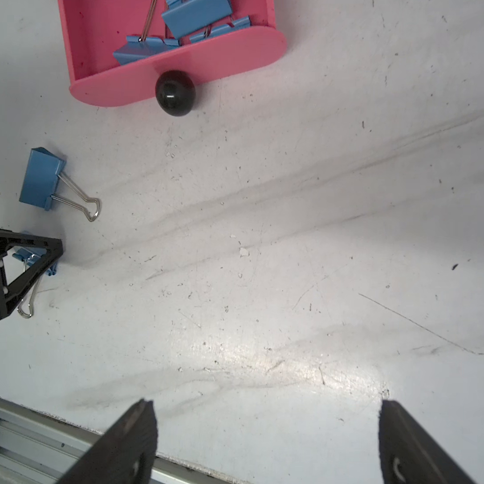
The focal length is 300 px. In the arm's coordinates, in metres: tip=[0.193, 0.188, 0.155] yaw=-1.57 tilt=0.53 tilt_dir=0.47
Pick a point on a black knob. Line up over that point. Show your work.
Black knob: at (175, 87)
Where the gripper would land: (316, 319)
Gap right in the image ~ -0.102 m
Gap up in the image ~ 0.162 m
Image right, in the arm's axes = (cos(yaw), sin(yaw)) = (cos(-1.57), sin(-1.57)) = (0.001, -1.000)
Image up, in the arm's axes = (-sin(yaw), cos(yaw)) = (1.000, 0.001)
Move = gap right * image right + gap up * image up = -0.102 * (0.001, -1.000) + 0.162 * (1.000, 0.001) = (0.162, 0.102) m
Target = tip + move = (0.193, 0.188) + (0.162, 0.102) = (0.355, 0.290) m
Distance to move = sqrt(0.162**2 + 0.102**2) = 0.191 m
Lined up before moving (within 0.02 m)? 0.191 >= 0.02, so no
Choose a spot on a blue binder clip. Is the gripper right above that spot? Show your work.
Blue binder clip: at (44, 169)
Where the gripper would land: (316, 319)
Gap right in the image ~ -0.251 m
Gap up in the image ~ 0.117 m
Image right, in the arm's axes = (cos(yaw), sin(yaw)) = (cos(-1.57), sin(-1.57)) = (0.001, -1.000)
Image up, in the arm's axes = (-sin(yaw), cos(yaw)) = (1.000, 0.001)
Move = gap right * image right + gap up * image up = -0.251 * (0.001, -1.000) + 0.117 * (1.000, 0.001) = (0.117, 0.251) m
Target = tip + move = (0.193, 0.188) + (0.117, 0.251) = (0.310, 0.439) m
Distance to move = sqrt(0.117**2 + 0.251**2) = 0.277 m
Lined up (within 0.02 m)? 0.277 >= 0.02, so no
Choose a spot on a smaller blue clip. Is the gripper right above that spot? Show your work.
Smaller blue clip: at (136, 49)
Where the gripper would land: (316, 319)
Gap right in the image ~ -0.146 m
Gap up in the image ~ 0.202 m
Image right, in the arm's axes = (cos(yaw), sin(yaw)) = (cos(-1.57), sin(-1.57)) = (0.001, -1.000)
Image up, in the arm's axes = (-sin(yaw), cos(yaw)) = (1.000, 0.001)
Move = gap right * image right + gap up * image up = -0.146 * (0.001, -1.000) + 0.202 * (1.000, 0.001) = (0.202, 0.146) m
Target = tip + move = (0.193, 0.188) + (0.202, 0.146) = (0.395, 0.334) m
Distance to move = sqrt(0.202**2 + 0.146**2) = 0.249 m
Lined up (within 0.02 m)? 0.249 >= 0.02, so no
